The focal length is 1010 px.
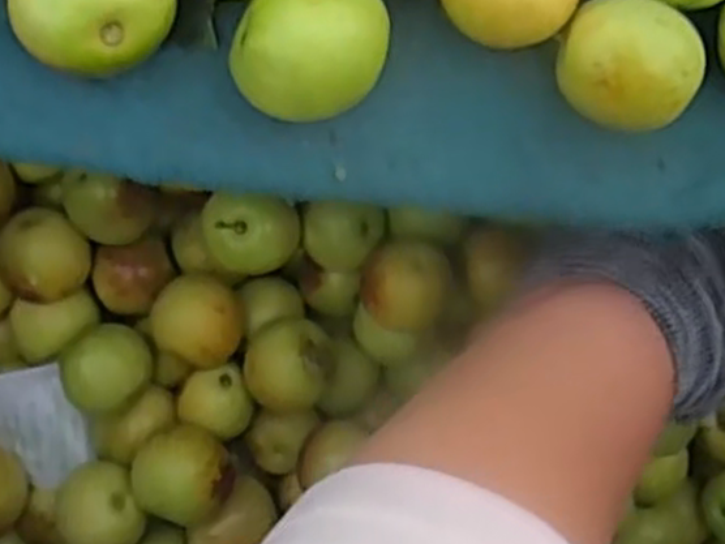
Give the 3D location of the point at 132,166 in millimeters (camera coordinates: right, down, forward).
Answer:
(-61, -28, 266)

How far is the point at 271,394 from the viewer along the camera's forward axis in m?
0.41

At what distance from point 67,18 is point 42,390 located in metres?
0.23

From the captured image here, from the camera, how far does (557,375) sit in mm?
275

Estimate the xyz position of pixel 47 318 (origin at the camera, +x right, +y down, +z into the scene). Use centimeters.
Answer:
(-13.1, 1.9, 42.4)

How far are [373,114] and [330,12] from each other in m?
0.04

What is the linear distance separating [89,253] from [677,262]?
0.23 metres

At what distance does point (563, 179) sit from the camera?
0.897ft

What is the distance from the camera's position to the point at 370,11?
0.786ft

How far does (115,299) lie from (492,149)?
21.3 cm

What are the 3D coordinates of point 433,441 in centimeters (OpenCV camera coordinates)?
(1.8, 4.2, 25.5)

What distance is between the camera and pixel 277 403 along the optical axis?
412 millimetres

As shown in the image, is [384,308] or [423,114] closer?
[423,114]

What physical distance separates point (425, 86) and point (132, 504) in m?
0.23

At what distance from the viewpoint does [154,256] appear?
16.92 inches

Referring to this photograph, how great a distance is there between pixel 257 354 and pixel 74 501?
9.5cm

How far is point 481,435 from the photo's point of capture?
257 millimetres

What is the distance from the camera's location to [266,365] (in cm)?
41.0

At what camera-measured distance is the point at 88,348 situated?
40.4 cm
